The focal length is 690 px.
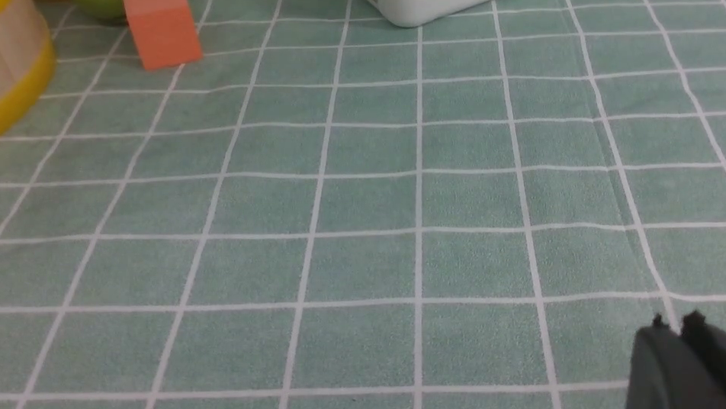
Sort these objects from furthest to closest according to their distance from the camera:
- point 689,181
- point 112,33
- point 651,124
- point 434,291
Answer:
1. point 112,33
2. point 651,124
3. point 689,181
4. point 434,291

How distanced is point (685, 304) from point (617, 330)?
0.031m

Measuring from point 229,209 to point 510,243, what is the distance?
0.131 meters

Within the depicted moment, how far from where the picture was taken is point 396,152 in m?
0.347

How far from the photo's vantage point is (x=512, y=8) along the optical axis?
44.3 cm

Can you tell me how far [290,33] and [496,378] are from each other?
0.273m

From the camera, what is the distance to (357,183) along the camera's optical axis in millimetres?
333

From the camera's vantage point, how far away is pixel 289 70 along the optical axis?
410 millimetres

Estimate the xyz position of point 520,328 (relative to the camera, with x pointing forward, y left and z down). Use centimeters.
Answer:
(26.3, -6.1, 4.8)

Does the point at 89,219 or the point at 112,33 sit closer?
the point at 89,219

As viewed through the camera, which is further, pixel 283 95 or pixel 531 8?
pixel 531 8

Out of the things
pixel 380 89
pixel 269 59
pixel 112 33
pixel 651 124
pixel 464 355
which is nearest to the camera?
pixel 464 355

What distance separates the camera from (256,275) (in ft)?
0.970

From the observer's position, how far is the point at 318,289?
28.7 centimetres

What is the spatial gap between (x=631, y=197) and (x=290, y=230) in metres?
0.156

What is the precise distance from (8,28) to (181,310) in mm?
205

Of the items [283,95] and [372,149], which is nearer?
[372,149]

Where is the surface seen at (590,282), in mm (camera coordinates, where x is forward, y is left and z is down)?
(276, -92, 32)

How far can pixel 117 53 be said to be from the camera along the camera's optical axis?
441mm

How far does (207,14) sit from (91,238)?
0.668 ft

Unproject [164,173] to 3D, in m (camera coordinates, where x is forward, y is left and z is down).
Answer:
(0.351, 0.098, -0.015)

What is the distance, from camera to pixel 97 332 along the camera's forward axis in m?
0.282

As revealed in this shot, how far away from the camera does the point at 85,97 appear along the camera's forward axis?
407 millimetres
